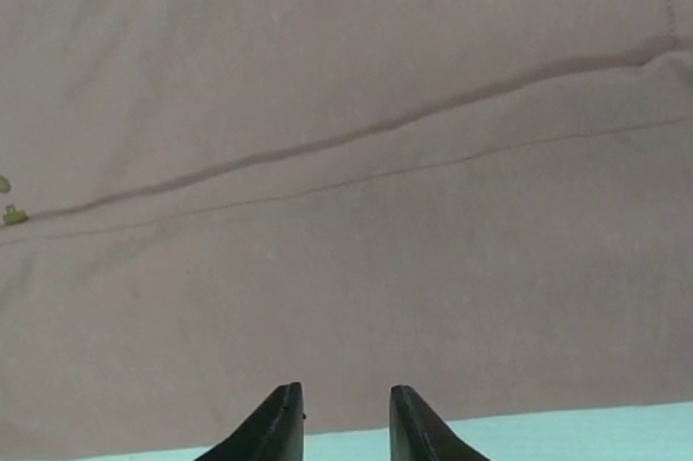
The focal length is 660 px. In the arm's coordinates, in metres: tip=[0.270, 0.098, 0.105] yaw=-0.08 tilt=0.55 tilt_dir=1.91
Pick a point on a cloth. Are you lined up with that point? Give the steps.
Cloth: at (145, 168)
Where the gripper would land: (411, 274)
Gap right in the image ≈ -0.099 m
Gap up in the image ≈ 0.035 m
Image right, in the arm's axes = (cos(yaw), sin(yaw)) = (cos(-0.08), sin(-0.08)) = (0.997, -0.080)
Image up, in the arm's axes = (-sin(yaw), cos(yaw)) = (0.080, 0.997)
Move = gap right × image right + gap up × image up = -0.099 × (0.997, -0.080) + 0.035 × (0.080, 0.997) = (-0.096, 0.043) m
Goal = tip + move = (0.270, 0.098) + (-0.096, 0.043) = (0.174, 0.141) m
Length of the move = √((-0.096)² + 0.043²) = 0.105 m
Lined up (within 0.02 m)? 0.105 ≥ 0.02, so no
